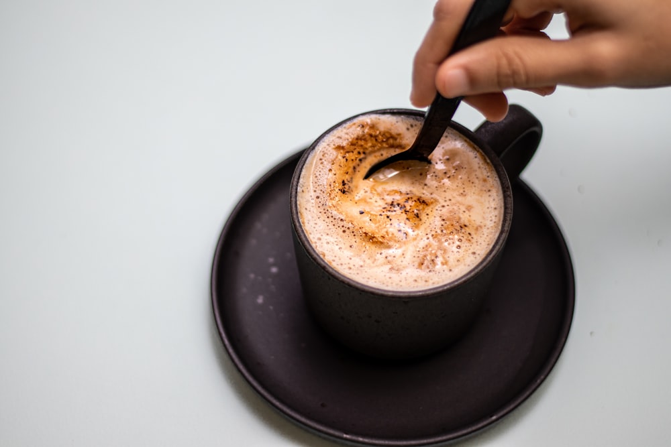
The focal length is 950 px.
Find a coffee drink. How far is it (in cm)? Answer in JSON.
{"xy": [398, 204], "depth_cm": 36.3}
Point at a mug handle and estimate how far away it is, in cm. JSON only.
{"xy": [512, 139], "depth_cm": 37.3}
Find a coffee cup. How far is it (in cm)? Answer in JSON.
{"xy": [404, 228], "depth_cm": 35.6}
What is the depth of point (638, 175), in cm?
45.4
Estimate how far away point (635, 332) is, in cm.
41.5
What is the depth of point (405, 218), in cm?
35.8
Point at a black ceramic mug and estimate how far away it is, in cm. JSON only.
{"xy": [431, 304], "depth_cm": 34.0}
